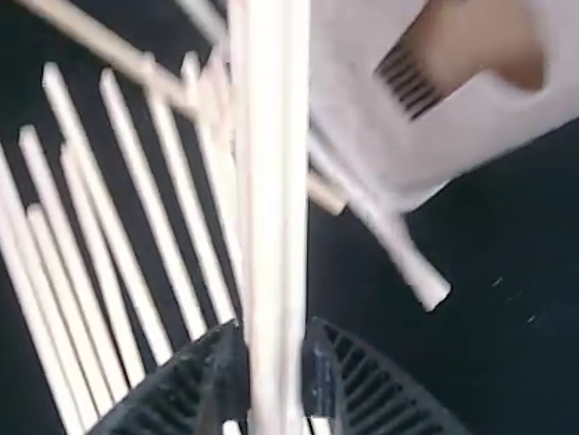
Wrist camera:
[request] What's the camera depth reading for the held chopstick at (268, 207) in m?
[reply] 0.124 meters.
[request] Length of the straight line joining the spot at pixel (539, 148) and the held chopstick at (268, 207) in m?
[reply] 0.194 meters.
[request] From the camera, how far is the spot at pixel (382, 416) in m?
[reply] 0.101 meters.
